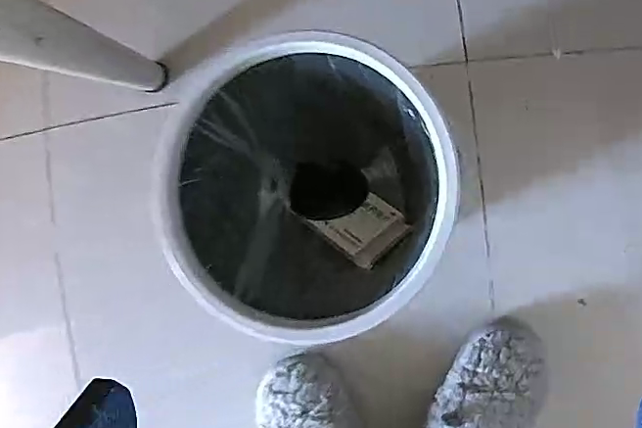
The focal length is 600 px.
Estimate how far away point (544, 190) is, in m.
0.713
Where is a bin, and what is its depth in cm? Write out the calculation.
Pixel: (447, 174)
Edges: (261, 38), (350, 338)
Span in the image = √((350 − 261)² + (338 − 38)²) = 313 px
Physical span ≈ 24.9 cm
Distance from the camera = focal length × physical span ÷ span in the image = 600 × 24.9 ÷ 313 = 47.7 cm
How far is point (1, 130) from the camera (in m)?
0.772
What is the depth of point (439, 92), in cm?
71.9
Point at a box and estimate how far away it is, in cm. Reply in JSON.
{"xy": [360, 227], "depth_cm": 62.3}
